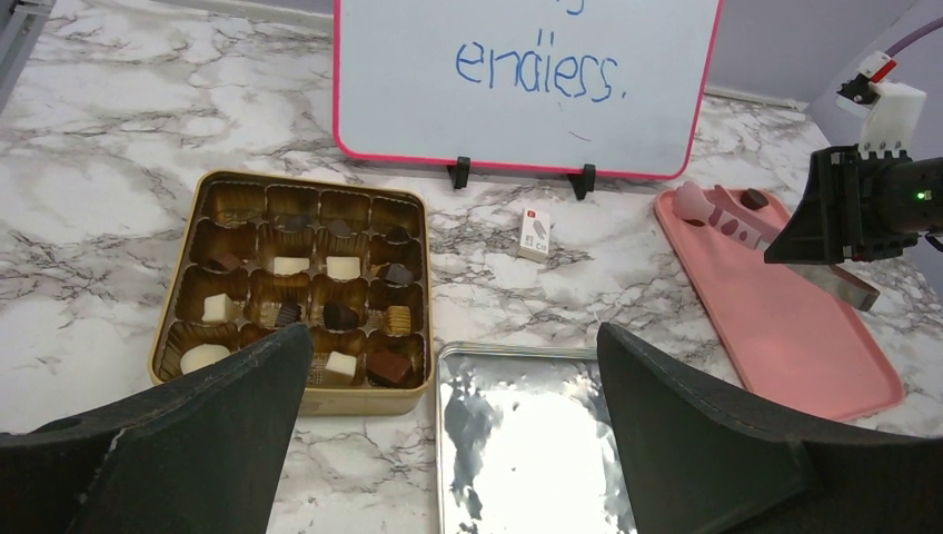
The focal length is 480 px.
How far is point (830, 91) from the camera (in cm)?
86.5
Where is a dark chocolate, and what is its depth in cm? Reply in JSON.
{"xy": [289, 312], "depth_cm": 36.1}
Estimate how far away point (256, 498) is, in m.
0.111
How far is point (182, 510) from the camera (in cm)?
8.2
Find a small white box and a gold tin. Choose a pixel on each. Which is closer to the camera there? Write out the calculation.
Small white box: at (535, 221), depth ≈ 50.6 cm
Gold tin: at (264, 216), depth ≈ 39.7 cm
Depths: 39.7 < 50.6
Closer to the camera: gold tin
